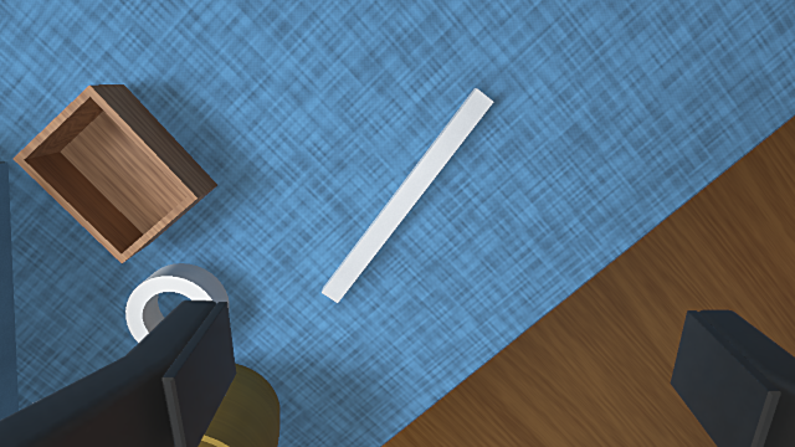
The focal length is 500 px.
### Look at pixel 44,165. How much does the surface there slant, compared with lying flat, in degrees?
about 90°

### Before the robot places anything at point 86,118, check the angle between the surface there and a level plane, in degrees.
about 89°

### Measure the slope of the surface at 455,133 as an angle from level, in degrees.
about 0°

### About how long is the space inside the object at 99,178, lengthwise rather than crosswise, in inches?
about 2.4 inches

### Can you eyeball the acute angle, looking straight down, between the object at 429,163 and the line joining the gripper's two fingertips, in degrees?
about 54°

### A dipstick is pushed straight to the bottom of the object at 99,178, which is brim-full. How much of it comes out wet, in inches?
about 1.1 inches

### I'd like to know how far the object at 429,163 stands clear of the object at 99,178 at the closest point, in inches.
about 3.1 inches

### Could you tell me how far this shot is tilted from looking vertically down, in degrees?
about 16°

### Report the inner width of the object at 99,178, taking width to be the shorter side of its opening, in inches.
about 1.8 inches

